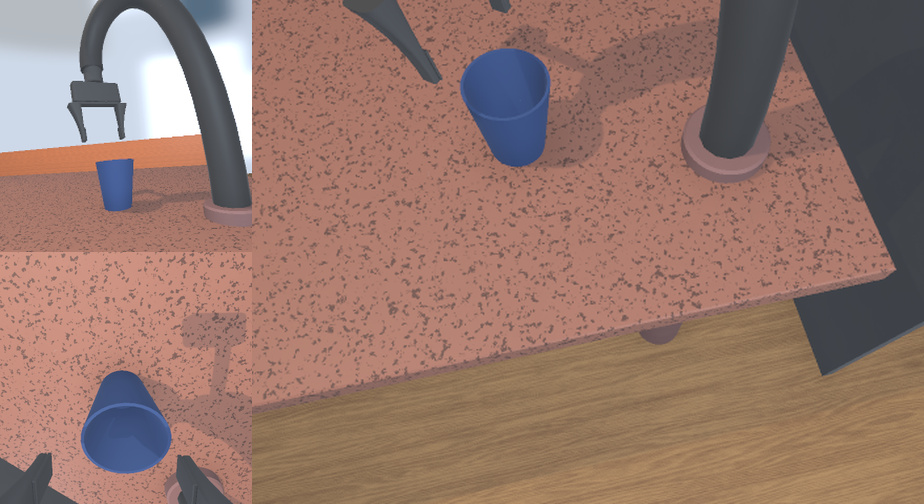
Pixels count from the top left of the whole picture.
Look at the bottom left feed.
Looking at the gripper, is the cup off to its left or its right? Answer: The side of the gripper that the cup is on is the right.
At what distance from the camera does the cup appear, in cm? Answer: The cup appears at a camera distance of 26.1 cm.
